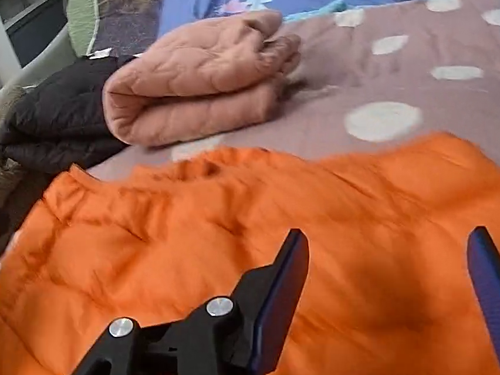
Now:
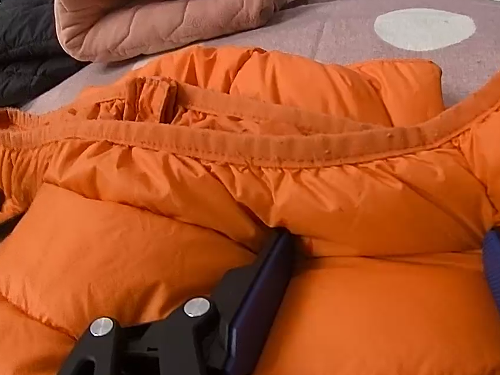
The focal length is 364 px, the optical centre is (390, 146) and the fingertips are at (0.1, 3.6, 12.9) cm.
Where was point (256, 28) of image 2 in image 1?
[263, 122]
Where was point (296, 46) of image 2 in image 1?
[290, 142]
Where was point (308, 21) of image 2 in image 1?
[300, 118]
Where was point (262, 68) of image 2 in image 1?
[267, 161]
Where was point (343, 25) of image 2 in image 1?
[323, 121]
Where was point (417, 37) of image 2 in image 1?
[374, 130]
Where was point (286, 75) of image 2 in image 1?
[283, 166]
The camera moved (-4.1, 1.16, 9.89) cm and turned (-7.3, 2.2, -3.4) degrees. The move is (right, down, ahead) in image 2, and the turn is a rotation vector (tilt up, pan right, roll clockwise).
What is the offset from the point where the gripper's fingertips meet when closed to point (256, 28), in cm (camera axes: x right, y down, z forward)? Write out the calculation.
In image 1: (263, 122)
Lens distortion: too large to triangulate
Estimated depth ≈ 26.0 cm
Right of the camera ≈ -10.5 cm
Down from the camera ≈ -9.3 cm
Offset = (right, down, depth) - fingertips = (-10.5, -9.3, 26.0) - (0.1, 3.6, 12.9) = (-10.6, -12.9, 13.1) cm
Between the fingers? no
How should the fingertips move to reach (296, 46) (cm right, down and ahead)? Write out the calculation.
In image 1: (290, 142)
Lens distortion: too large to triangulate
Estimated depth ≈ 22.6 cm
Right of the camera ≈ -6.1 cm
Down from the camera ≈ -6.6 cm
Offset = (right, down, depth) - fingertips = (-6.1, -6.6, 22.6) - (0.1, 3.6, 12.9) = (-6.2, -10.2, 9.7) cm
Between the fingers? no
